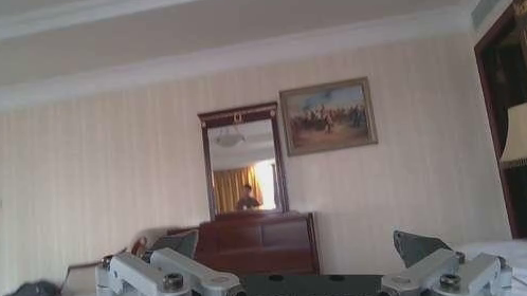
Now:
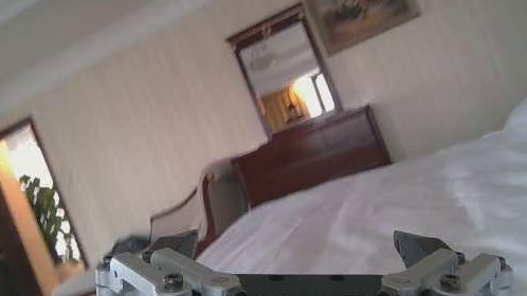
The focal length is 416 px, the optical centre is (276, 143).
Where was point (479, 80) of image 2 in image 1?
[416, 216]
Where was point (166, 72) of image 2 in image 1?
[133, 127]
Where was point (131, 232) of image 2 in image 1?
[44, 276]
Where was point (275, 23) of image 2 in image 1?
[248, 114]
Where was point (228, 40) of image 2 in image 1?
[199, 116]
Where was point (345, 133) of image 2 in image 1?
[283, 234]
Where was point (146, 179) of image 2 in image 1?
[78, 225]
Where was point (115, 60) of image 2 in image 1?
[88, 102]
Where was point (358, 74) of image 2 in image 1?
[310, 180]
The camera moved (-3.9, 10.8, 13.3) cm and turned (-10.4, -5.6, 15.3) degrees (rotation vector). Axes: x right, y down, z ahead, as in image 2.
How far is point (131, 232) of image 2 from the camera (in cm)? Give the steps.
Same point in image 1: (44, 276)
Lens distortion: small
Without the rotation = (44, 276) rotated by (10.4, 5.6, -15.3) degrees = (133, 239)
Shift in y = 239 − 232 = 7 px, too small to triangulate
Estimated depth ≈ 392.2 cm
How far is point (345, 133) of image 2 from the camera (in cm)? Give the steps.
Same point in image 1: (283, 234)
Lens distortion: small
Without the rotation = (283, 234) rotated by (10.4, 5.6, -15.3) degrees = (336, 148)
Shift in y = 148 − 133 = 15 px
Pixels from centre = 148 − 143 = 5 px
Depth = (focal length × move down − pixels from centre × move ahead) ÷ shift = (416 × 10.8 − 5 × 13.3) ÷ 15 = (4492.8 − 66.5) ÷ 15 = 4426.3 ÷ 15 = 295.1 cm
